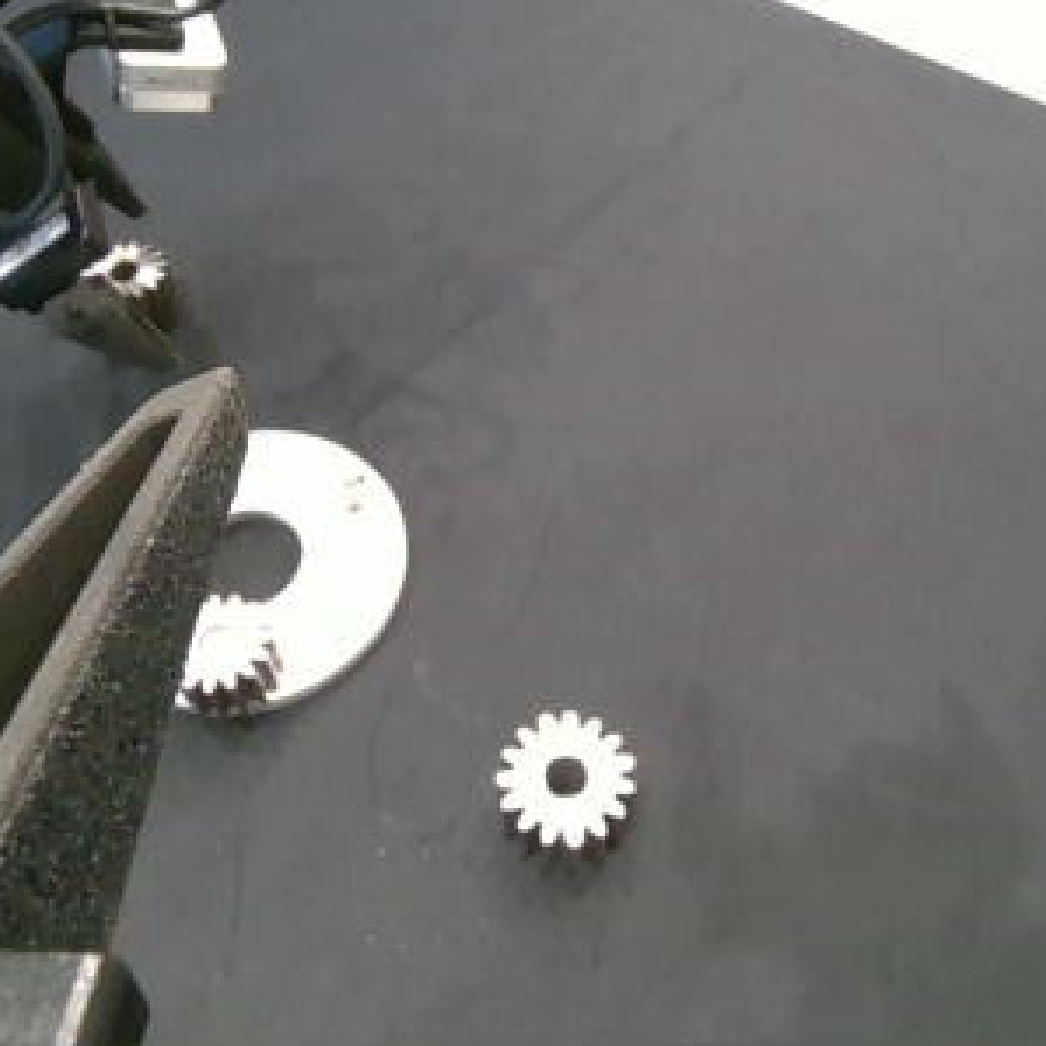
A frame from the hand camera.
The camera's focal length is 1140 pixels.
### Determine the physical width of the small gear seen at column 564, row 781. Use centimetres.
~5.0 cm

